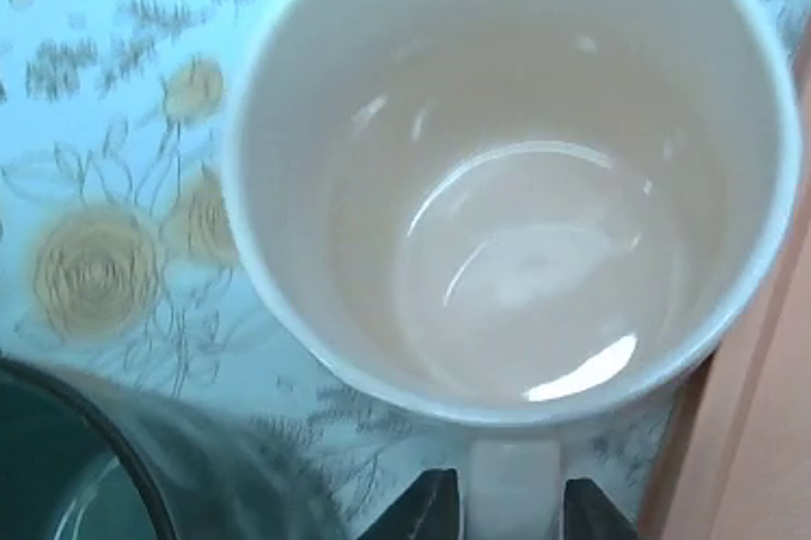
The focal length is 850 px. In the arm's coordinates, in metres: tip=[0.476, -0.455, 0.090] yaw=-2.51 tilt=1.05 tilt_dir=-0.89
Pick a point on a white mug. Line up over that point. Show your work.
White mug: pixel (517, 139)
Where the gripper would land: (508, 494)
Error right in the image ≈ 0.000 m
Error up in the image ≈ 0.072 m
Image right, in the arm's axes = (cos(yaw), sin(yaw)) = (cos(-2.51), sin(-2.51)) = (-0.807, -0.590)
Image up, in the arm's axes = (-sin(yaw), cos(yaw)) = (0.590, -0.807)
Move = error right × image right + error up × image up = 0.000 × (-0.807, -0.590) + 0.072 × (0.590, -0.807) = (0.042, -0.058) m
Goal = tip + move = (0.476, -0.455) + (0.042, -0.058) = (0.518, -0.513) m
Distance to move = √(0.042² + (-0.058)²) = 0.072 m
Lined up to begin with (within 0.02 m)? 0.072 ≥ 0.02, so no
